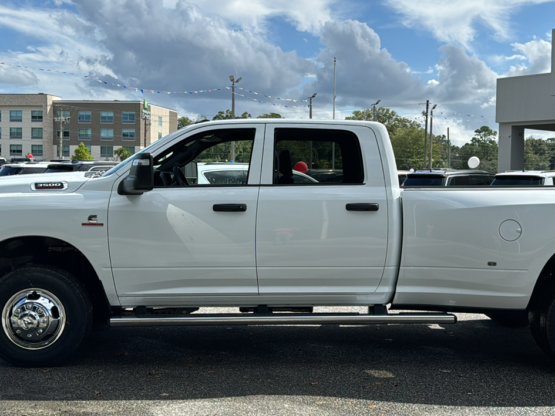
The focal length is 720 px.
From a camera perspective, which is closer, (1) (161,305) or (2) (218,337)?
(1) (161,305)

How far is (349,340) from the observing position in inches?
272

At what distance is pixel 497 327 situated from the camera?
24.7ft

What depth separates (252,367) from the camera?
5950 mm

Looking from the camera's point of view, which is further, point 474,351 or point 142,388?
point 474,351

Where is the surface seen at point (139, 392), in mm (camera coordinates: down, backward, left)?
(1342, -5317, 997)

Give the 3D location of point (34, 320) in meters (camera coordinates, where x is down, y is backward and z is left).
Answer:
(0.89, -5.83, 1.91)

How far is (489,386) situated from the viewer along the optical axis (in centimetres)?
540

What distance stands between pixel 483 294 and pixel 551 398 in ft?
3.17

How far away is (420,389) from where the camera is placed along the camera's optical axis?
17.5 ft

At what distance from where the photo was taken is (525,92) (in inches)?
1463

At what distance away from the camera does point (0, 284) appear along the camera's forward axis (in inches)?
228

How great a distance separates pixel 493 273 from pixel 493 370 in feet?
2.71

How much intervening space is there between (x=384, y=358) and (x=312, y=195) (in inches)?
64.1

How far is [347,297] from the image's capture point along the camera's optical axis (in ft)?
19.1

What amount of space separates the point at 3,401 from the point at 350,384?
247cm

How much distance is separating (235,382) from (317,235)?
50.9 inches

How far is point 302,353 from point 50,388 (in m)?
2.12

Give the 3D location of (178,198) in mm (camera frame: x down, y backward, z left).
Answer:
(-75, -5765, 782)

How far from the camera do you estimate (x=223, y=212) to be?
5.71m
